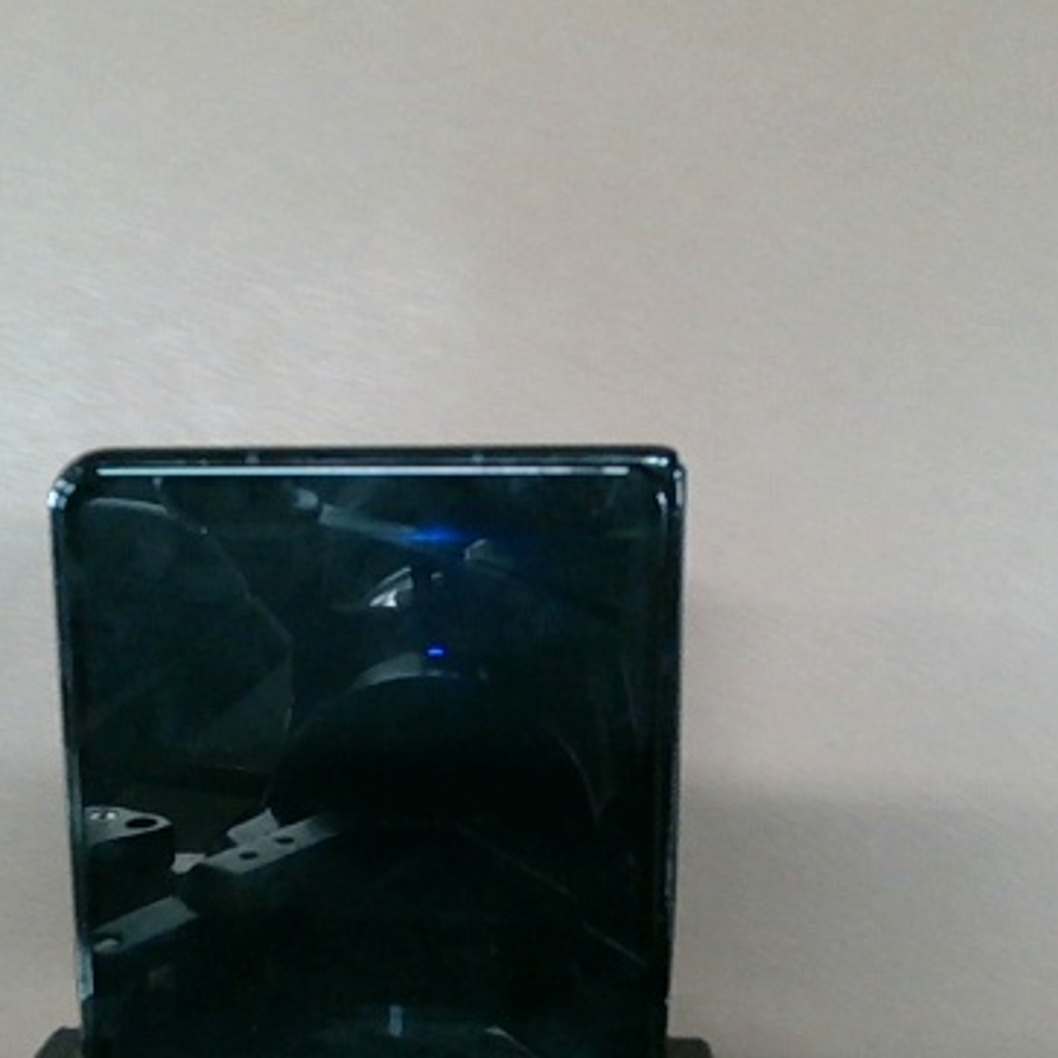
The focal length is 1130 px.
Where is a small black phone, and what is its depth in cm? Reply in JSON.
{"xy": [368, 680], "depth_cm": 12.2}
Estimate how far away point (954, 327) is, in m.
0.20
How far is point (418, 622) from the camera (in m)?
0.12
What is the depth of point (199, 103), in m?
0.19
